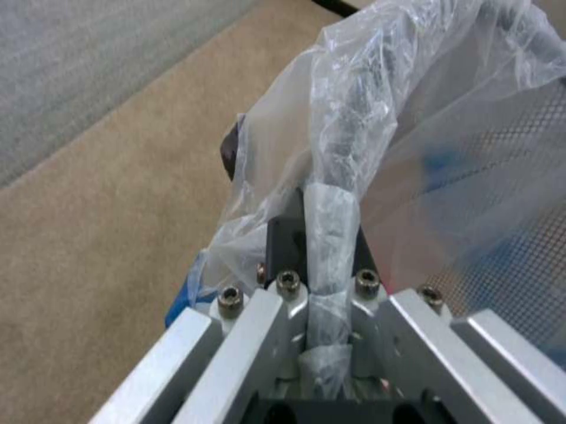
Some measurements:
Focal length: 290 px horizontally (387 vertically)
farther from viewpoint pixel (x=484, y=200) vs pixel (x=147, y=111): pixel (x=147, y=111)
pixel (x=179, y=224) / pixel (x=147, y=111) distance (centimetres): 26.4
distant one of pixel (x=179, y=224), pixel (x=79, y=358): pixel (x=179, y=224)
